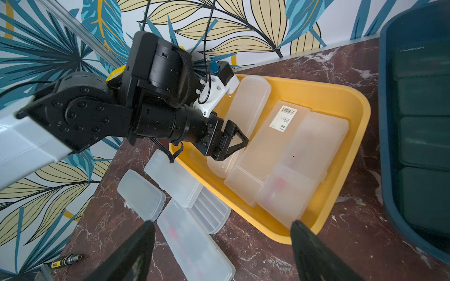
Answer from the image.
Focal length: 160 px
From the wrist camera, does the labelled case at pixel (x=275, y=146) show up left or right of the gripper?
right
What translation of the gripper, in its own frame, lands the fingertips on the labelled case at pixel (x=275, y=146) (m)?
0.104 to the right, 0.062 down, 0.209 forward
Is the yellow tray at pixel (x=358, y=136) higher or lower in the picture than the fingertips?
Higher.
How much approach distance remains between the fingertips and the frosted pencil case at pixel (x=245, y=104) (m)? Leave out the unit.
0.270
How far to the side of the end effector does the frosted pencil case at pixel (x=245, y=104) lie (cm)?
5.0 to the right
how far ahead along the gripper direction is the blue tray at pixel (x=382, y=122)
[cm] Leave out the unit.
13.2
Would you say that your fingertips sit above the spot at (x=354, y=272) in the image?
Yes.
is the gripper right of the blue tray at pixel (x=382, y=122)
No.
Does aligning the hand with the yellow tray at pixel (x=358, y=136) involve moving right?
Yes.
